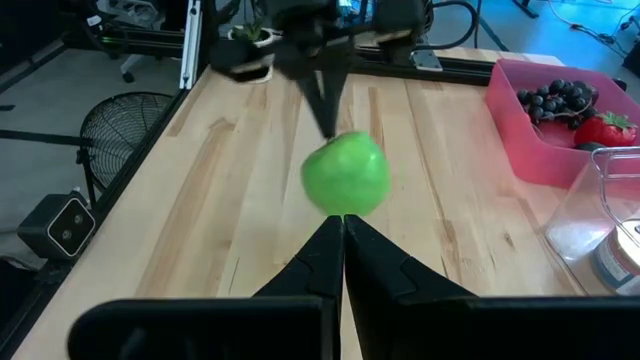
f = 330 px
Checking: how far is point <37, 131> from my camera right now (metres)?
1.75 m
How far off is point <37, 131> from point <278, 236> (metres)?
2.07 m
Check: point <616, 63> nearer than 5 m to camera? Write 1 for yes and 0 for no.
1
